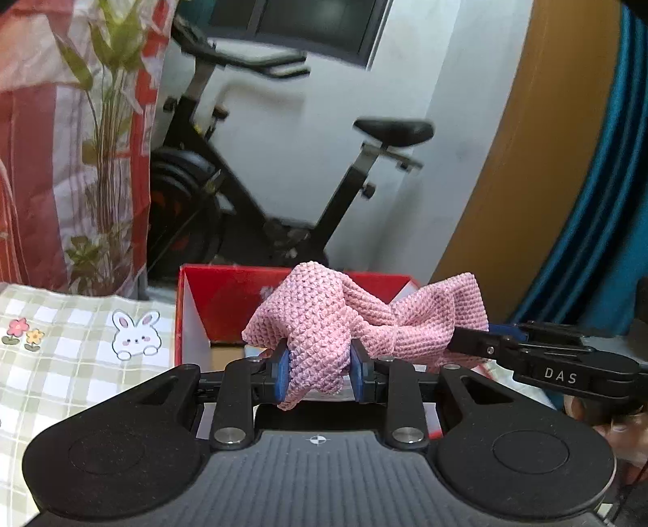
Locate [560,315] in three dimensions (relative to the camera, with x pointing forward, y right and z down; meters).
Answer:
(0.674, 0.710, 0.121)

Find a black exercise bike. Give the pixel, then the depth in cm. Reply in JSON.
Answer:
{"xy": [237, 187], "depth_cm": 92.5}

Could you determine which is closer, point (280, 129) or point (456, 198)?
point (456, 198)

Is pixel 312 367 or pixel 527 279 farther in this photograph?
pixel 527 279

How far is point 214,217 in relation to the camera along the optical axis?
37.77 inches

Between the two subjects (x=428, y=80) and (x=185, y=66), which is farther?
(x=428, y=80)

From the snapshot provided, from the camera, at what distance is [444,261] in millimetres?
756

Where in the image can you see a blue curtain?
(599, 227)

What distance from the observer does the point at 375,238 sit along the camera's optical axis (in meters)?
1.33

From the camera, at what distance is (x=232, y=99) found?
100.4 cm

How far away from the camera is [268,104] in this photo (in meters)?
1.02

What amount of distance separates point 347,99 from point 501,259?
80.3 cm

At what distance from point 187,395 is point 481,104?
3.133ft

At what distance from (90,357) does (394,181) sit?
1.19 m

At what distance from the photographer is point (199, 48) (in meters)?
0.52

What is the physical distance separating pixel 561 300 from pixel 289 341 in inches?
36.08

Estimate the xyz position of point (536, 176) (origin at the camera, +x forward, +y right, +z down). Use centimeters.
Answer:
(56.5, 52.8, -23.6)

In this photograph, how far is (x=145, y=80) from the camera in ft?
1.83

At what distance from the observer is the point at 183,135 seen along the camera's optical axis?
2.666ft

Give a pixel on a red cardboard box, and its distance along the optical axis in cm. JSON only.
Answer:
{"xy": [227, 300], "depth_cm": 33.8}
